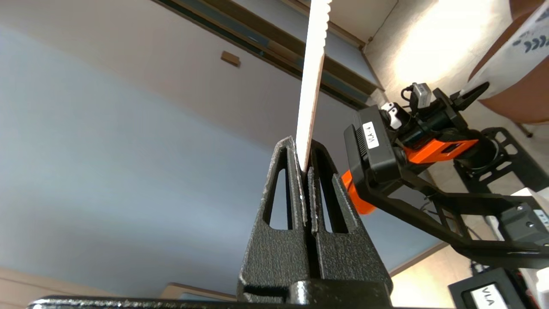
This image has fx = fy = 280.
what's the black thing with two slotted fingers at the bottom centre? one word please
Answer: gripper
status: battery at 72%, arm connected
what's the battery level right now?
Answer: the battery is at 72%.
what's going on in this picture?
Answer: a black gripper is holding a thin, pale strip with a notched edge over a light blue-grey surface, with a black and orange robot arm off to the right.
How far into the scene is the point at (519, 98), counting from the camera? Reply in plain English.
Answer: About 81.9 cm from the camera.
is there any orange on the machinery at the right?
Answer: yes, some of its parts are orange.
